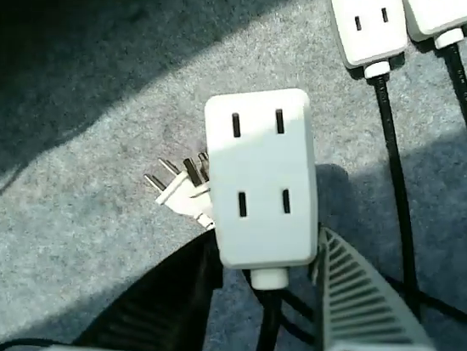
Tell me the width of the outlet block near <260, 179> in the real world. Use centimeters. 3.2
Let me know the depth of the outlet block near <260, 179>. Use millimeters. 114
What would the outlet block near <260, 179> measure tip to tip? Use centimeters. 5.4
